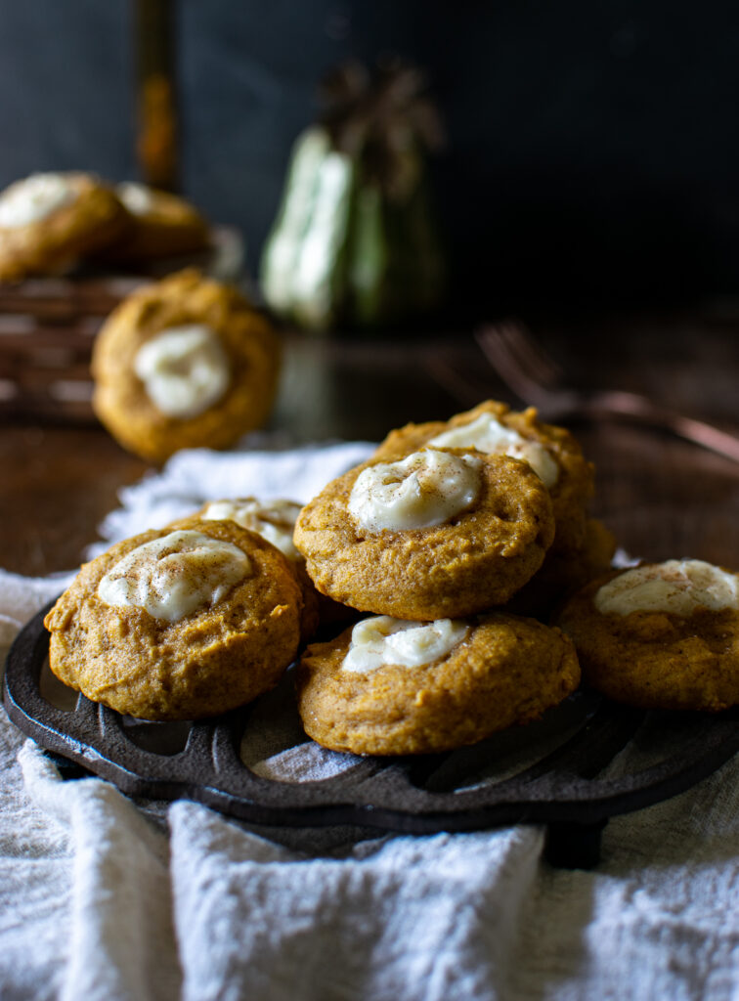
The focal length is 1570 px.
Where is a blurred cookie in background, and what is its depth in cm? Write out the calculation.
Position in the image: (184, 367)
Edge pixels: (98, 414), (269, 323)
Size in pixels = sqrt((269 - 98)^2 + (414 - 323)^2) = 194 px
True size: about 7.1 cm
Depth = focal length * true size / size in pixels = 1570 * 7.1 / 194 = 57.5 cm
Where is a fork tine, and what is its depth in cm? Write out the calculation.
Position in the image: (519, 360)
Edge pixels: (487, 326), (549, 395)
Size in pixels = sqrt((549 - 487)^2 + (395 - 326)^2) = 93 px
True size: about 4.1 cm
Depth = focal length * true size / size in pixels = 1570 * 4.1 / 93 = 69.2 cm
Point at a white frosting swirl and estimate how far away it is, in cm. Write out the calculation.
Position in the image: (175, 575)
Edge pixels: (97, 590), (249, 560)
Size in pixels = sqrt((249 - 97)^2 + (590 - 560)^2) = 155 px
True size: about 3.7 cm
Depth = focal length * true size / size in pixels = 1570 * 3.7 / 155 = 37.5 cm
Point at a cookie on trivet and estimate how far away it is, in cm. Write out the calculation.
Position in the image: (432, 681)
Edge pixels: (299, 700), (576, 662)
Size in pixels = sqrt((576 - 299)^2 + (700 - 662)^2) = 280 px
True size: about 6.3 cm
Depth = focal length * true size / size in pixels = 1570 * 6.3 / 280 = 35.3 cm
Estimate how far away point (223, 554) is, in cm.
37.9
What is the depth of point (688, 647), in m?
0.37
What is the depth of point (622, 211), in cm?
83.6
